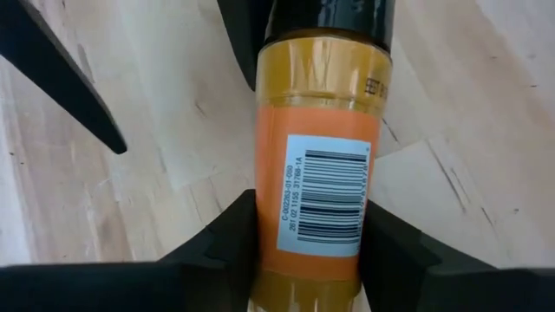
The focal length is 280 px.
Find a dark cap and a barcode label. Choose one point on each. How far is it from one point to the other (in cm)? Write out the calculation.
Dark cap: at (361, 16), depth ≈ 7.6 cm
Barcode label: at (326, 160), depth ≈ 7.6 cm
Difference in the image plane ≈ 4.0 cm
Depth difference = 7.6 - 7.6 = 0.0 cm
Total distance = √(difference in the image plane² + depth difference²) = √(4.0² + 0.0²) = 4.0 cm
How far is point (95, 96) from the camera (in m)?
0.08
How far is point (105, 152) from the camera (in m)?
0.15
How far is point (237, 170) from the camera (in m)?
0.14
